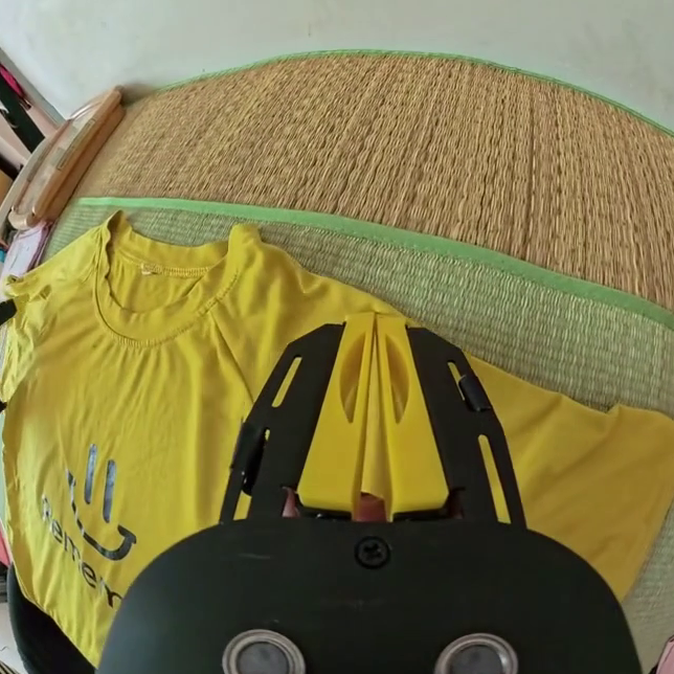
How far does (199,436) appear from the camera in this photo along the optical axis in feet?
0.797

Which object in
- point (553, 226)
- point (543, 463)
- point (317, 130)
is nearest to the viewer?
point (543, 463)

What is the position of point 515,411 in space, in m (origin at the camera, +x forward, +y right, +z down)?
(0.183, 0.128, 0.056)

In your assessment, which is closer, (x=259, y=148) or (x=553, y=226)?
(x=553, y=226)

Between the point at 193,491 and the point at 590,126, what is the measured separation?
1.924 ft

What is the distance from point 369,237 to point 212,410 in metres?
0.204

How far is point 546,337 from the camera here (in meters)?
0.188

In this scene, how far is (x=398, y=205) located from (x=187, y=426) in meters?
0.281

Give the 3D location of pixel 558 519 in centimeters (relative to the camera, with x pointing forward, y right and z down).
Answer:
(15.1, 15.8, 13.9)

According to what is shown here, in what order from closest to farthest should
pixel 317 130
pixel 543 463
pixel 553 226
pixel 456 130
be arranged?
pixel 543 463 < pixel 553 226 < pixel 456 130 < pixel 317 130

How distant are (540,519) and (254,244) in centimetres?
32.0

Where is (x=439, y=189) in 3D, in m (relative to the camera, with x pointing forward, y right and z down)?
(0.238, 0.092, -0.136)

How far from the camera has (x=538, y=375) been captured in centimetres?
18.5

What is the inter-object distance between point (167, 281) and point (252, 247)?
128mm

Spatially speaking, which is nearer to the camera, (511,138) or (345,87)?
(511,138)

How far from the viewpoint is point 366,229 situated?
24.6cm

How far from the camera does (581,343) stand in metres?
0.176

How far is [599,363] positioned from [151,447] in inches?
16.36

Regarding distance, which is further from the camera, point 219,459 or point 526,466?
point 219,459

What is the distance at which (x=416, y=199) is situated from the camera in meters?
0.243

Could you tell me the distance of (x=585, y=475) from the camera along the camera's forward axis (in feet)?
0.499

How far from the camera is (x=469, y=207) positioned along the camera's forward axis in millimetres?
227

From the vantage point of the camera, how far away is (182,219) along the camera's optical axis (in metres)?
0.319
